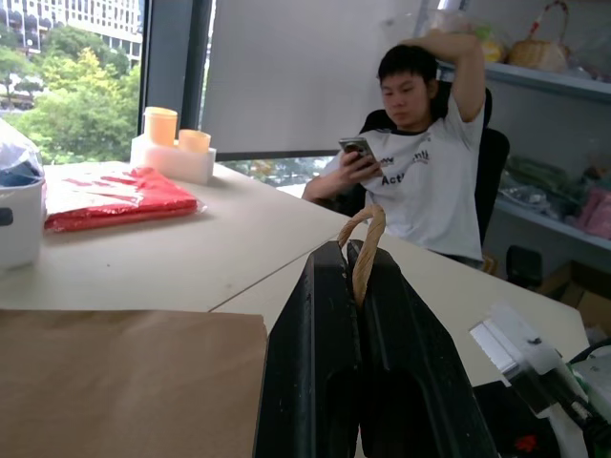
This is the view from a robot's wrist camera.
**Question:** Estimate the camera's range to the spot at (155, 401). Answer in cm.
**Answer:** 24.0 cm

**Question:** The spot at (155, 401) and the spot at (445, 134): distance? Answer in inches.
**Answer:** 36.4 in

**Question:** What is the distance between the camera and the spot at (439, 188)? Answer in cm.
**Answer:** 96.3 cm

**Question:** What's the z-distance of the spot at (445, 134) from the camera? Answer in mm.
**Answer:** 961 mm

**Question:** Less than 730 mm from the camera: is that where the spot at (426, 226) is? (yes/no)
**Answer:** no

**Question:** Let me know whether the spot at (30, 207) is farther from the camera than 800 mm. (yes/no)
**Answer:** no

